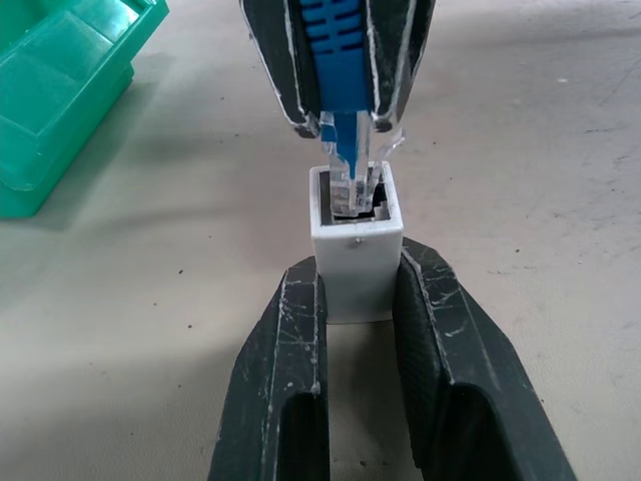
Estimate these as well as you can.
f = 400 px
Measured from the camera, the white coupler seen at (356, 255) is 3.2 inches away.
Pixel (77, 27) has a depth from the camera of 5.6 inches.
Pixel (470, 155) lies at a distance from the white coupler seen at (356, 255) of about 2.8 inches.
Pixel (345, 409) has a depth from the camera of 3.3 inches.
The straight-line distance between pixel (168, 123) and pixel (40, 77) is 1.9 inches.
distance from pixel (77, 27) to pixel (130, 117) is roughly 1.6 inches
